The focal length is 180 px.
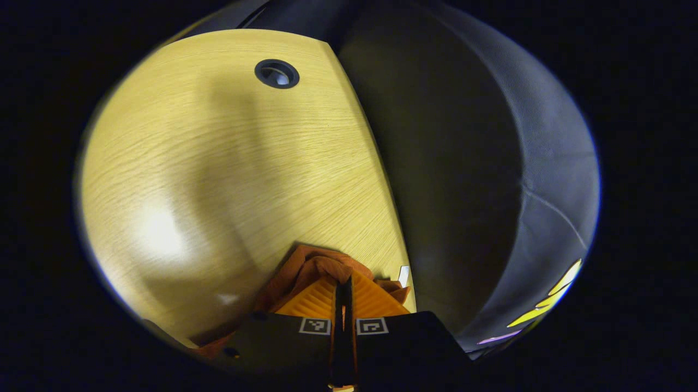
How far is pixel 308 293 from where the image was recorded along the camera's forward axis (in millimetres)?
91

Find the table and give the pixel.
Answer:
(218, 163)

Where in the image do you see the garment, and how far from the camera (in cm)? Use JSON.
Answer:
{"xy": [311, 267], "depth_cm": 11.7}
